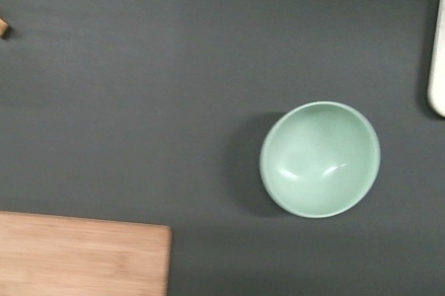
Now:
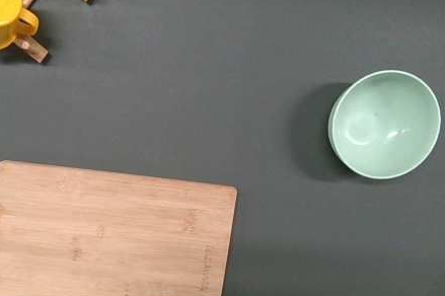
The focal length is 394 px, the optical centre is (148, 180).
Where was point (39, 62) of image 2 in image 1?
out of view
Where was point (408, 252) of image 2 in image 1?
[357, 289]
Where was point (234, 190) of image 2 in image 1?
[167, 230]
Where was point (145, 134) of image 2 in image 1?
[70, 173]
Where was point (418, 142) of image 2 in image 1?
[358, 175]
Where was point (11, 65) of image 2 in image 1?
out of view
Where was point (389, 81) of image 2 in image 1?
[325, 111]
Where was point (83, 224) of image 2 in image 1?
[9, 270]
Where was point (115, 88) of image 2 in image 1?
[35, 126]
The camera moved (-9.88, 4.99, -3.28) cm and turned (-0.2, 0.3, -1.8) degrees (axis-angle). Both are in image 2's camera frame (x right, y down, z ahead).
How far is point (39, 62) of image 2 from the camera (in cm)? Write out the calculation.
Match in image 1: out of view, so can't triangulate
Estimated depth ~ 52.8 cm
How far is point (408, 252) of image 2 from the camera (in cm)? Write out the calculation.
Match in image 1: (357, 289)
Lens distortion: small
With the camera's turn undone = (357, 289) rotated by (0.2, -0.3, 1.8) degrees = (351, 294)
Disparity in x = 351 - 408 = -57 px
Pixels from centre = 351 - 148 = 203 px
Depth = (focal length * move right - pixels from centre * move ahead) / disparity = (394 * (-9.88) - 203 * (-3.28)) / (-57) = (-3892.72 - (-665.84)) / (-57) = -3226.88 / (-57) = 56.6 cm
